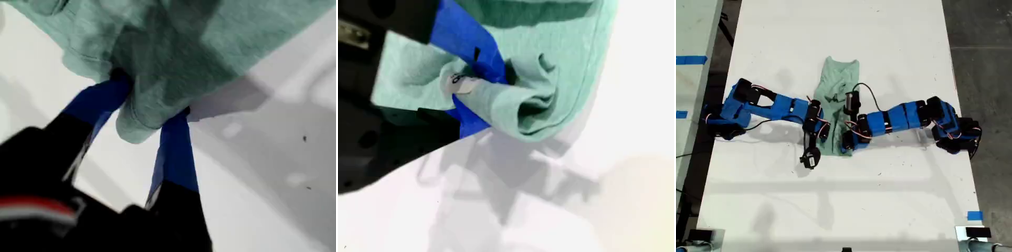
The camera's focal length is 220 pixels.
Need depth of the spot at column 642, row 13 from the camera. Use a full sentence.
From the lens, the spot at column 642, row 13 is about 12 centimeters away.

